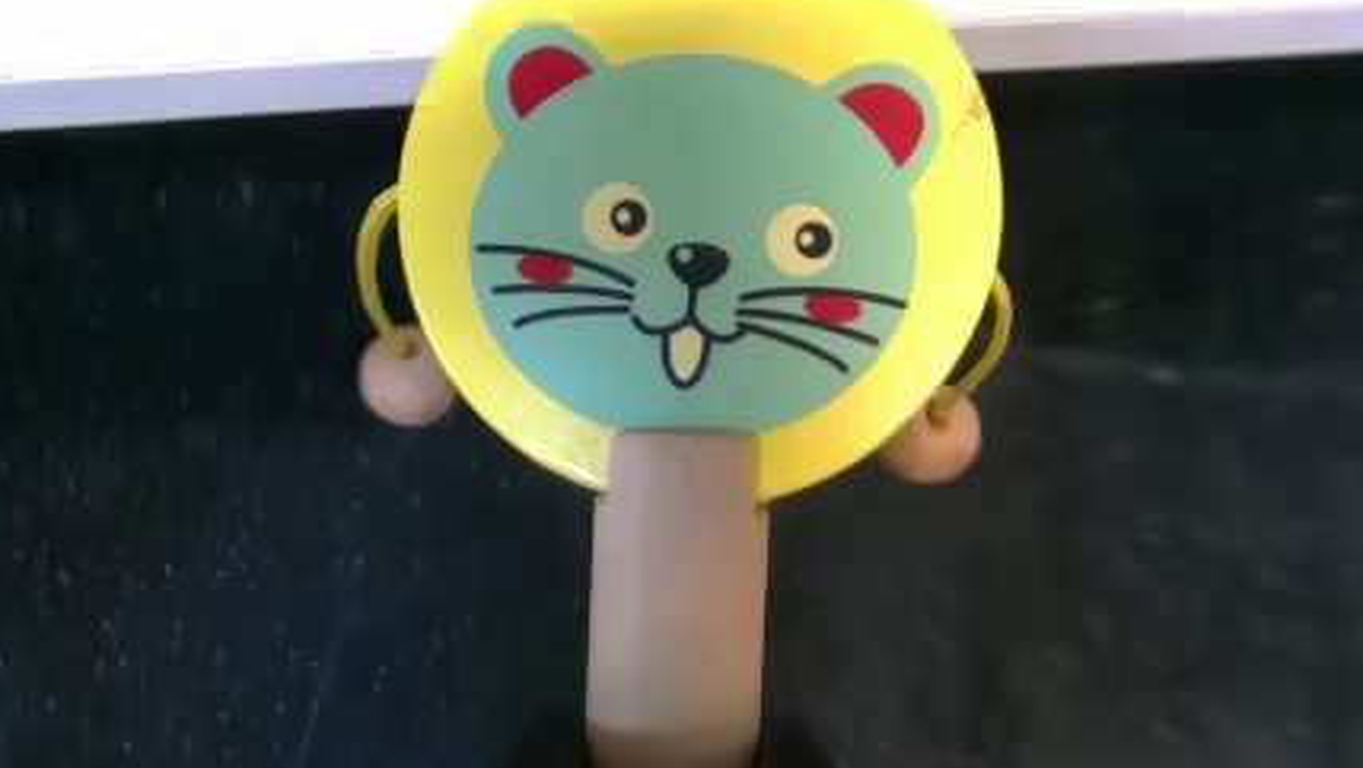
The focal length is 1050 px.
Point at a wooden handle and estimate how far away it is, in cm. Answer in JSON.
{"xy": [679, 562], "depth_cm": 9.1}
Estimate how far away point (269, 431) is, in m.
0.215
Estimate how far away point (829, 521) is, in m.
0.213
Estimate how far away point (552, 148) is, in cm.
9.3
